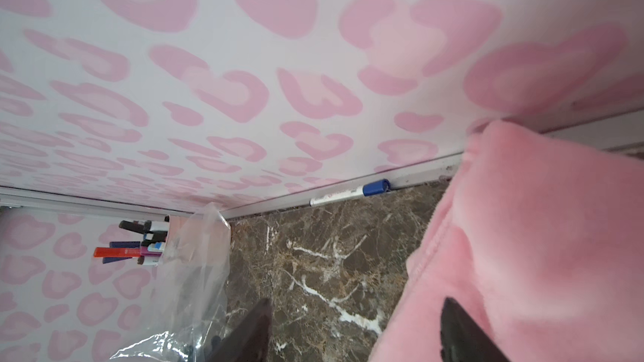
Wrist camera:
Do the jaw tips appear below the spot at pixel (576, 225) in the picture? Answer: Yes.
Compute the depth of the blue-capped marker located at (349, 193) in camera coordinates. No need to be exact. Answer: 13 inches.
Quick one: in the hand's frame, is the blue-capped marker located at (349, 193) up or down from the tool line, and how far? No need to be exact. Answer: 3 inches down.
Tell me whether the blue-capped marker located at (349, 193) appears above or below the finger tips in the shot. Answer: Above.
